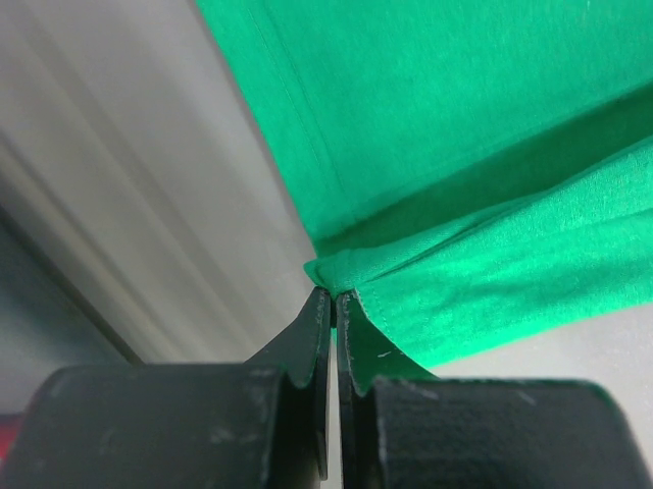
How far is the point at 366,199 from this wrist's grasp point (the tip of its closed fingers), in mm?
41

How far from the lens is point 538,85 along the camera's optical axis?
0.141 metres

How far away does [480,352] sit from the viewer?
0.610ft

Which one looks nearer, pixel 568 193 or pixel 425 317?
pixel 568 193

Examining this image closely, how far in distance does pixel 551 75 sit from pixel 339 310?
0.111m

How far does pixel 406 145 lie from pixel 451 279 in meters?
0.058

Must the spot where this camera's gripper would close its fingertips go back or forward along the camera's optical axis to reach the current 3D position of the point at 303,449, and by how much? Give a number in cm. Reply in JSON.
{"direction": "back", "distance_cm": 8.7}

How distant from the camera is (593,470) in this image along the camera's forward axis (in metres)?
0.029

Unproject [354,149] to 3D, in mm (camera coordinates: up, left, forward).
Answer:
(36, -9, 151)

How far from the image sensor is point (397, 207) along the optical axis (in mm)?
160

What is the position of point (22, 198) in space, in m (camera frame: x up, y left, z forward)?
(0.020, 0.129, 0.164)

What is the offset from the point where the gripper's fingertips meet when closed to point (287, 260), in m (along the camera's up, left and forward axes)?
(0.013, 0.020, 0.023)

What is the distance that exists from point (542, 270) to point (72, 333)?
0.644 feet

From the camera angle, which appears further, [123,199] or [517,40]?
[123,199]

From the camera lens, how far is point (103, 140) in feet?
0.504

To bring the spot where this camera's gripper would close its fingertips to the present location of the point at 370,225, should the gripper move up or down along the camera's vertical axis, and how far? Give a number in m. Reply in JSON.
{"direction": "up", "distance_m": 0.027}

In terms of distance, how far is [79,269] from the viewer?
0.178 metres

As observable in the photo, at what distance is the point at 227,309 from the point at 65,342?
6.4 cm

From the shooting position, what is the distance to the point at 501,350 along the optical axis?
0.188 m

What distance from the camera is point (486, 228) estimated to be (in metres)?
0.152

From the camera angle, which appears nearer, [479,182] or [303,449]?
[303,449]

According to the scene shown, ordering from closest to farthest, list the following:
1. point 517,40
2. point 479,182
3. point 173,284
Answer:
1. point 517,40
2. point 479,182
3. point 173,284

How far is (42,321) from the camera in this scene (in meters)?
0.153

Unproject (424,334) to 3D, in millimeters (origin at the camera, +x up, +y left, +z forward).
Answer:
(-40, -41, 176)

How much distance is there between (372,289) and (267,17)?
0.353 ft

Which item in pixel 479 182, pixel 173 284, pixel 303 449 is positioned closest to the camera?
pixel 303 449
